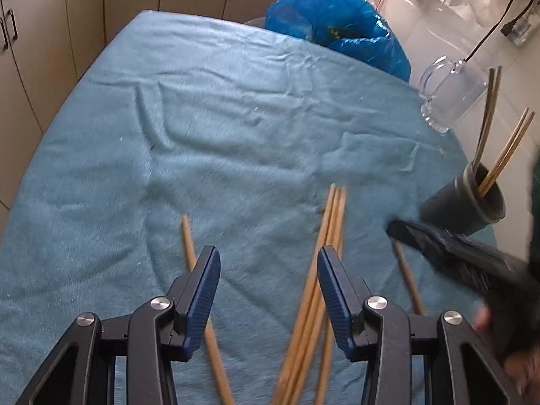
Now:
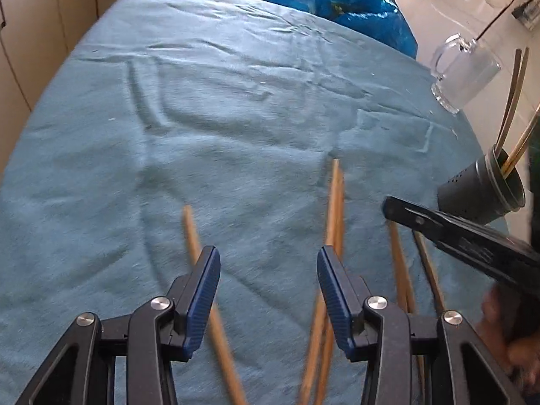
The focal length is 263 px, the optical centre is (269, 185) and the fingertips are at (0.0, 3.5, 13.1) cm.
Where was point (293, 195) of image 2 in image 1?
[278, 209]
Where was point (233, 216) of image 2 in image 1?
[224, 226]
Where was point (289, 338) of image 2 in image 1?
[270, 334]
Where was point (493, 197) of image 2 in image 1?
[472, 210]
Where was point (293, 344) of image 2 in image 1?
[274, 340]
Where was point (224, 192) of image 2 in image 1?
[217, 205]
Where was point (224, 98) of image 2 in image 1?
[220, 122]
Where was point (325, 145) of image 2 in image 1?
[310, 165]
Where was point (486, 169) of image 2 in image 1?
[463, 184]
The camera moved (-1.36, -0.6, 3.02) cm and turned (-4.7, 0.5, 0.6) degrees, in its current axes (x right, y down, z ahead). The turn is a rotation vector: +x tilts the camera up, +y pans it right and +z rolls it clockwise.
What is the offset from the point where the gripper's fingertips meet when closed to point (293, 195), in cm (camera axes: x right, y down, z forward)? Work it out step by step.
Same point in image 1: (278, 209)
Lens distortion: small
With the camera's turn undone = (278, 209) rotated by (4.7, -0.5, -0.6) degrees = (276, 187)
Disparity in x = 276 - 293 = -17 px
Pixels from centre = 276 - 269 = 7 px
Depth = (focal length * move right - pixels from centre * move ahead) / disparity = (263 * (-1.36) - 7 * 3.02) / (-17) = (-357.68 - 21.14) / (-17) = -378.82 / (-17) = 22.3 cm
Right of the camera = (x - centre x) * depth / focal length = (293 - 269) * 22.3 / 263 = 2.0 cm
Down from the camera = (y - centre y) * depth / focal length = (195 - 185) * 22.3 / 263 = 0.8 cm
Offset = (right, down, depth) - fingertips = (2.0, 0.8, 22.3) - (0.0, 3.5, 13.1) = (2.0, -2.7, 9.2) cm
Between the fingers? no
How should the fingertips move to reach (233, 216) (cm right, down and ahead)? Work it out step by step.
Same point in image 1: (224, 226)
Lens distortion: small
With the camera's turn undone = (224, 226) rotated by (4.7, -0.5, -0.6) degrees = (222, 205)
Disparity in x = 222 - 233 = -11 px
Pixels from centre = 222 - 269 = -47 px
Depth = (focal length * move right - pixels from centre * move ahead) / disparity = (263 * (-1.36) - (-47) * 3.02) / (-11) = (-357.68 - (-141.94)) / (-11) = -215.74 / (-11) = 19.6 cm
Right of the camera = (x - centre x) * depth / focal length = (233 - 269) * 19.6 / 263 = -2.7 cm
Down from the camera = (y - centre y) * depth / focal length = (216 - 185) * 19.6 / 263 = 2.3 cm
Offset = (right, down, depth) - fingertips = (-2.7, 2.3, 19.6) - (0.0, 3.5, 13.1) = (-2.7, -1.2, 6.5) cm
Between the fingers? no
